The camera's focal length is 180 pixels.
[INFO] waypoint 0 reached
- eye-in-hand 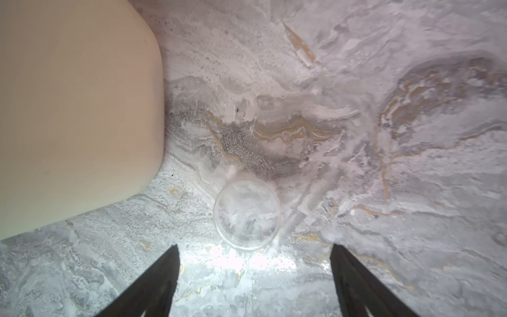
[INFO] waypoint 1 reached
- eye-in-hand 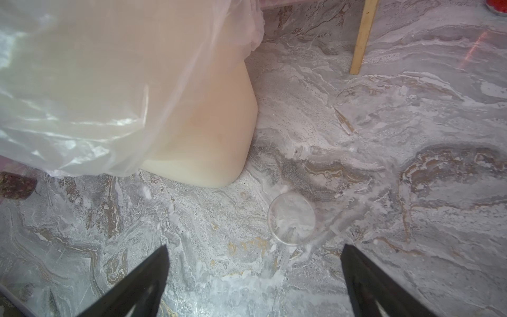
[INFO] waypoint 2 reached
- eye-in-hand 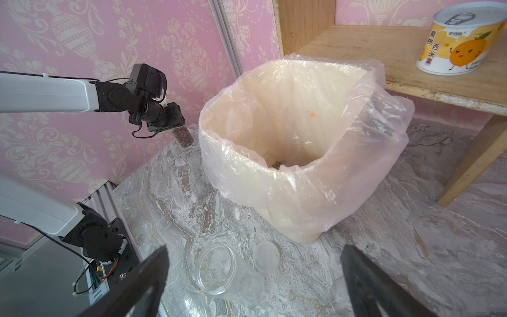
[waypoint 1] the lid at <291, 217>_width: 2.7 in
